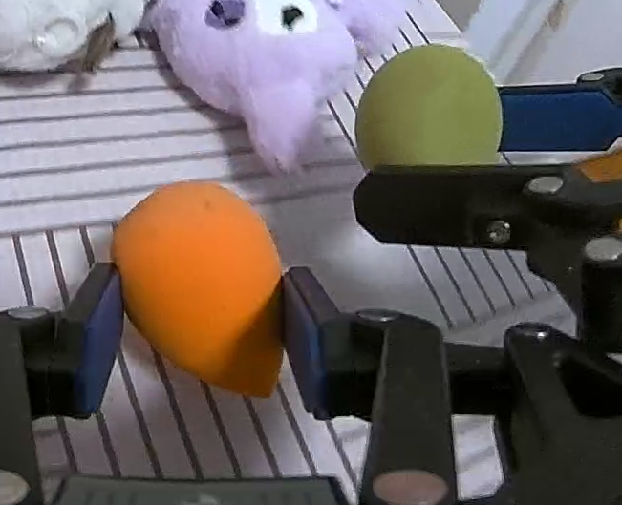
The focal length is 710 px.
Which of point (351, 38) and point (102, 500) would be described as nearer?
point (102, 500)

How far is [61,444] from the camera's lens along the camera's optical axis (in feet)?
0.545

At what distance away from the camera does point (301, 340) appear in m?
0.130

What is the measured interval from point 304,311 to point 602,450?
0.068m

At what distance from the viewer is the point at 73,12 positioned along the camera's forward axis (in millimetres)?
193

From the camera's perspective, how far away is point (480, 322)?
9.36 inches

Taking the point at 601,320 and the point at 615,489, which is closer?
the point at 615,489

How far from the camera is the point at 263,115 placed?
0.216 metres

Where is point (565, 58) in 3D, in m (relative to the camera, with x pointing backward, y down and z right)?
(-0.949, -0.259, 0.369)

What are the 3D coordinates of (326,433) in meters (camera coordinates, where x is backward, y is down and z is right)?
(-0.196, 0.051, 0.005)

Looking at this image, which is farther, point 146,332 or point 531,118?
point 531,118

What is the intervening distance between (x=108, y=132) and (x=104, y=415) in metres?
0.096

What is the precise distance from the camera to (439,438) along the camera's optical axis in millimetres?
76

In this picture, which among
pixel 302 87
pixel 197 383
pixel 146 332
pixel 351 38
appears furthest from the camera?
pixel 351 38

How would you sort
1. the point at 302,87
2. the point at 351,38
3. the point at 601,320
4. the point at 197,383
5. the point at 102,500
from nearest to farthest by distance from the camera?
the point at 102,500 → the point at 601,320 → the point at 197,383 → the point at 302,87 → the point at 351,38

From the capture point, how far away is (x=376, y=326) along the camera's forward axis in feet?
0.370

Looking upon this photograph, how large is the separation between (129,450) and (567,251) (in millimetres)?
114

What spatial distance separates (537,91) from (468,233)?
6.9 cm

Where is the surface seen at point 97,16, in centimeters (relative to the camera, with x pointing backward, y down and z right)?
(-20.2, -7.1, -6.5)

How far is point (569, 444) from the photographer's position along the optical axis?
0.072 m

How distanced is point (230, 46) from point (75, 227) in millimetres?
77

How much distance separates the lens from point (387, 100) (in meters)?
0.177

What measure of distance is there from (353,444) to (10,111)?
14.8 centimetres
